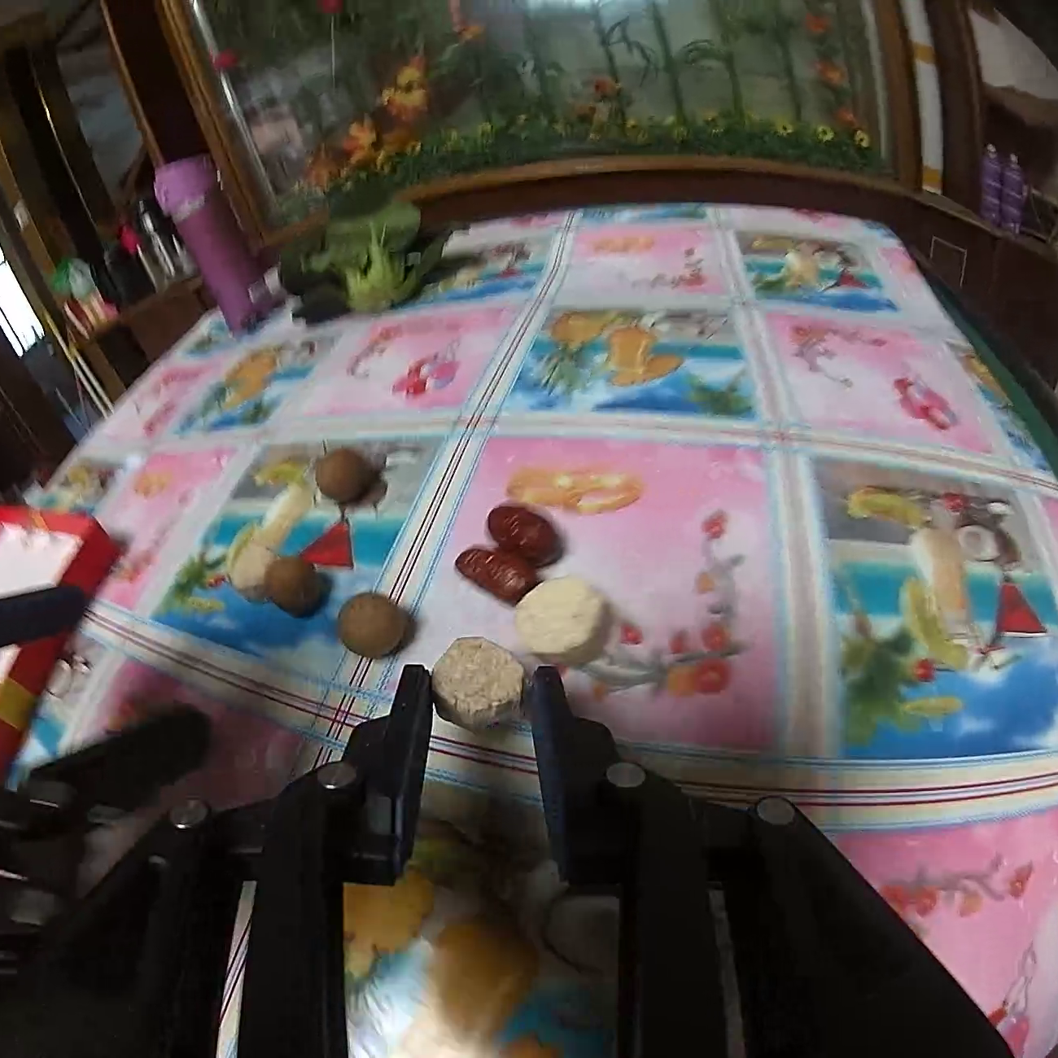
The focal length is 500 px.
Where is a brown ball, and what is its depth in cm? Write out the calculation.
Position in the image: (373, 623)
Edge pixels: (348, 601), (395, 649)
Span in the image = √((395 − 348)² + (649 − 601)²) = 67 px
True span ≈ 2.2 cm
Distance from the camera = focal length × true span / span in the image = 500 × 2.2 / 67 = 16.4 cm
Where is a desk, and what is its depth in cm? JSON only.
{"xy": [894, 389], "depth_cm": 18.3}
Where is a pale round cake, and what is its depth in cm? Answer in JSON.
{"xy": [478, 692], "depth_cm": 10.9}
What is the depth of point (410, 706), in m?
0.096
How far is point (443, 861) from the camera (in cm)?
11.4
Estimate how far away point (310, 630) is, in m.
0.177
